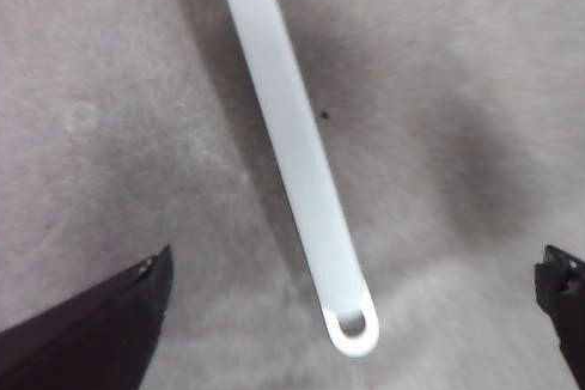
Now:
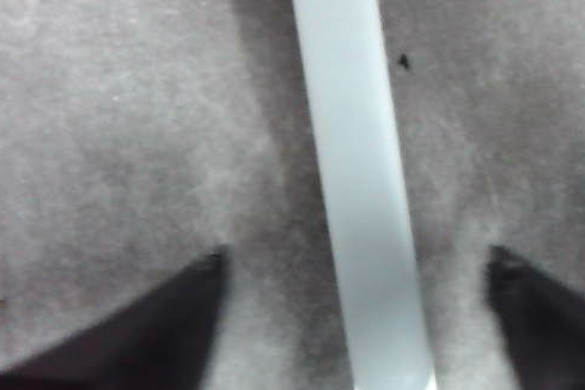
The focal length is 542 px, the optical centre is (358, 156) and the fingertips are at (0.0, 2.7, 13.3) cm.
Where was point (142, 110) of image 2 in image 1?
[169, 164]
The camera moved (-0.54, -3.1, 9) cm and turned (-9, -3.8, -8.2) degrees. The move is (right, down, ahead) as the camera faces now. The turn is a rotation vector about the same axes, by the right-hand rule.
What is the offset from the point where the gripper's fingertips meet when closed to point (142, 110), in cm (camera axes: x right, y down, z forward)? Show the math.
Match in image 1: (169, 164)
Lens distortion: small
With the camera's turn undone = (169, 164) rotated by (9, 3.8, 8.2) degrees = (213, 55)
Disparity in x = 213 - 142 = 71 px
Pixels from centre = 213 - 358 = -145 px
Depth = (focal length × move right - pixels from centre × move ahead) / disparity = (542 × (-0.54) - (-145) × 9) / 71 = (-292.68 - (-1305)) / 71 = 1012.32 / 71 = 14.3 cm
Right of the camera = (x - centre x) × depth / focal length = (142 - 358) × 14.3 / 542 = -5.7 cm
Down from the camera = (y - centre y) × depth / focal length = (110 - 156) × 14.3 / 542 = -1.2 cm
From the fingertips = (right, down, depth) - fingertips = (-5.7, -1.2, 14.3) - (0.0, 2.7, 13.3) = (-5.7, -3.9, 1.0) cm
If I closed now, would that point be between the fingertips? no
